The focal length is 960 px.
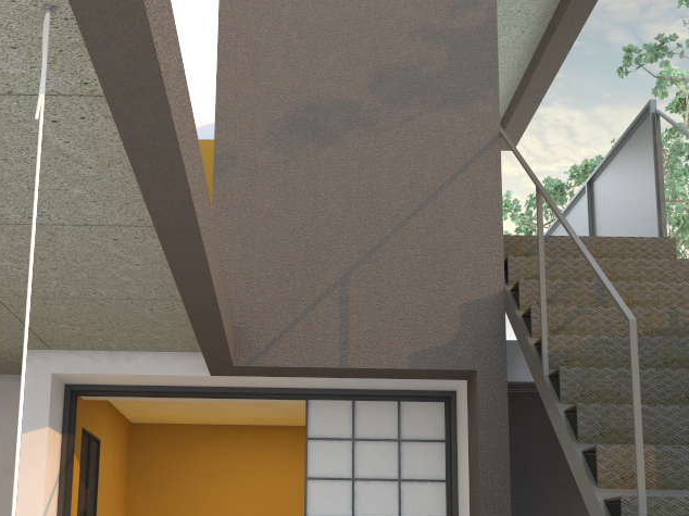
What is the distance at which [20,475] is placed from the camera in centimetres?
555

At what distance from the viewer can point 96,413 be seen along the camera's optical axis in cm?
712

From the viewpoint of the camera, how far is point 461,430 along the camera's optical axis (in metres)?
6.03

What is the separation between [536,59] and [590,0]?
39.7 inches

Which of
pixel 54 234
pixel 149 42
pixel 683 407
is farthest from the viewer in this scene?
pixel 683 407

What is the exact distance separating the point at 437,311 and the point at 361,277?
1.61 ft

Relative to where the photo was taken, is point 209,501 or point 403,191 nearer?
point 403,191

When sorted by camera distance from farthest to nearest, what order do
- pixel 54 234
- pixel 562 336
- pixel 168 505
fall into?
1. pixel 168 505
2. pixel 562 336
3. pixel 54 234

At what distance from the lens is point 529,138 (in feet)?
63.4

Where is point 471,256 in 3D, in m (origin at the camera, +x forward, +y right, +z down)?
(5.83, 0.75, 0.00)

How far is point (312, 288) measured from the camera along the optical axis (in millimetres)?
5705

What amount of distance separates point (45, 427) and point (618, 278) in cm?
356

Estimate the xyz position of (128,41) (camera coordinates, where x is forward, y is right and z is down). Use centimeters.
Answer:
(218, -48, -48)

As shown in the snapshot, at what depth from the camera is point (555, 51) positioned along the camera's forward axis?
827 cm

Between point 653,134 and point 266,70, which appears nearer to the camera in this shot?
point 266,70

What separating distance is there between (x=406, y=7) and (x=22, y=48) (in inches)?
164

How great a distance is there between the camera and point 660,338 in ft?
16.4

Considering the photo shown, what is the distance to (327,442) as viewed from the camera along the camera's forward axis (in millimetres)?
6199

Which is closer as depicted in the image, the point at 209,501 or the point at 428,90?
the point at 428,90

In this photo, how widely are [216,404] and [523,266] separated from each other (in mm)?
3082

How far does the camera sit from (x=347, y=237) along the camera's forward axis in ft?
19.1

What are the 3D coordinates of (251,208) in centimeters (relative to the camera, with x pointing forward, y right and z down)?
(584, -56, -30)

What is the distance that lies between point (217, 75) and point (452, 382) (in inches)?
94.6
